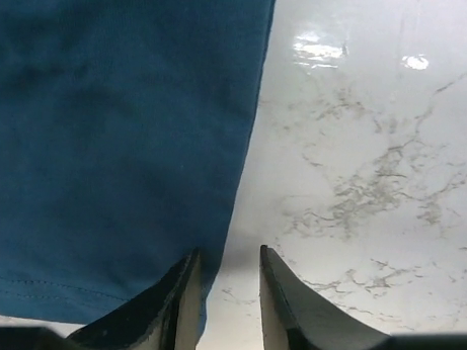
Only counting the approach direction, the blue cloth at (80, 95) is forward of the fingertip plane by 2.3 cm.
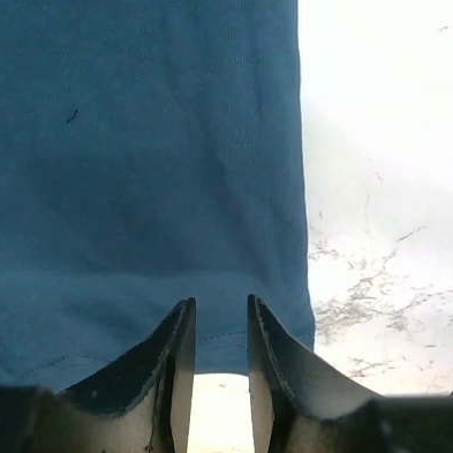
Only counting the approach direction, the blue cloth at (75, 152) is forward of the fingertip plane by 3.0 cm.
